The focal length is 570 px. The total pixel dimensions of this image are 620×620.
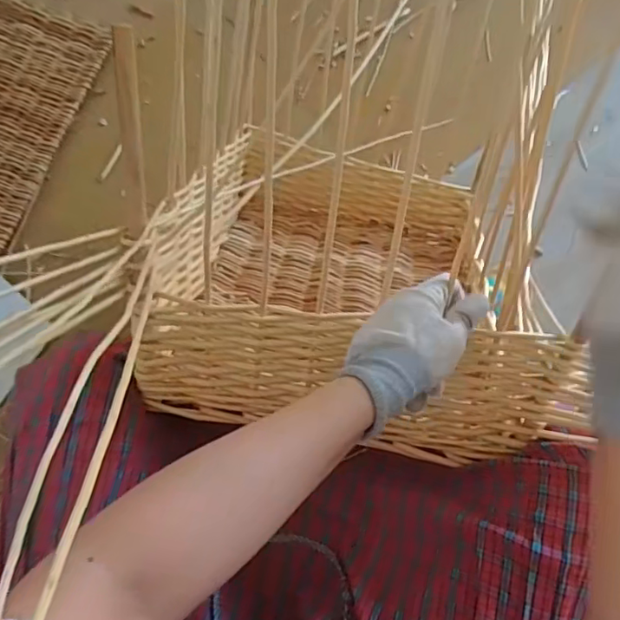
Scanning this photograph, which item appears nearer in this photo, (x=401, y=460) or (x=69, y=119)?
(x=401, y=460)

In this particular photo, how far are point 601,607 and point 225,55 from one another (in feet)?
2.560

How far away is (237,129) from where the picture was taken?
88.3cm

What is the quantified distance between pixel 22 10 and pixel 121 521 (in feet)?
3.604

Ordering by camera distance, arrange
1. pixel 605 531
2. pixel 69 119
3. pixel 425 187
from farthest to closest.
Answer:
1. pixel 69 119
2. pixel 425 187
3. pixel 605 531

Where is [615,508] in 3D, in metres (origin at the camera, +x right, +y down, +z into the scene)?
(0.192, 0.126, 0.343)

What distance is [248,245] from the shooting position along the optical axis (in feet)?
2.848

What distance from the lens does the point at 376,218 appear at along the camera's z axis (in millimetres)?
956

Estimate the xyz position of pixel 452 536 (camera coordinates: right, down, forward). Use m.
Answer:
(0.132, 0.209, 0.504)

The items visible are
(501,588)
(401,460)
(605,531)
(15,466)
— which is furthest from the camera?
(401,460)

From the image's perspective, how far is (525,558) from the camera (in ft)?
1.506

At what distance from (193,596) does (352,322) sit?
263 mm

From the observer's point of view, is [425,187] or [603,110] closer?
[425,187]

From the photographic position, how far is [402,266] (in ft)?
2.920

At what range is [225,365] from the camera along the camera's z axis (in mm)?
553

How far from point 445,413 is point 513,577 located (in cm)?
15.4

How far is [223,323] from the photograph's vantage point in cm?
52.0

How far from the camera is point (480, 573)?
471mm

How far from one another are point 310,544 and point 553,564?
24.6cm

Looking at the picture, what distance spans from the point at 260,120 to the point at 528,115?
0.422 meters

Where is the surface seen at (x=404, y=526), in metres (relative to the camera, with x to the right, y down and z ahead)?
(0.096, 0.219, 0.553)

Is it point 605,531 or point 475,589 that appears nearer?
point 605,531

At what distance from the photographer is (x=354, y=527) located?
58.2 centimetres
